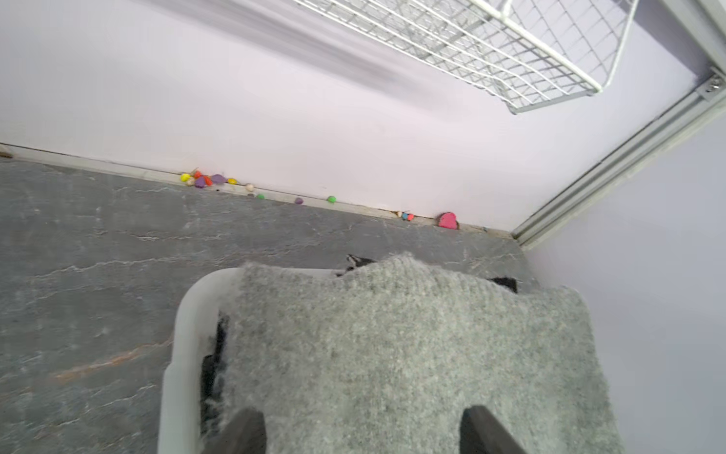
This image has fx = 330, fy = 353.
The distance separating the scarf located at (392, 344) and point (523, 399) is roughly 12.4 centimeters.
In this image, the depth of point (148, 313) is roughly 28.8 centimeters.
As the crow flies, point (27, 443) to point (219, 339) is 14.7 centimeters.
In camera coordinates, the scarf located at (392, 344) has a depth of 21.0 centimeters.
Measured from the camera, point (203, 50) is 31.3 centimeters away.
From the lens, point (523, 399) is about 25.2 centimeters away.
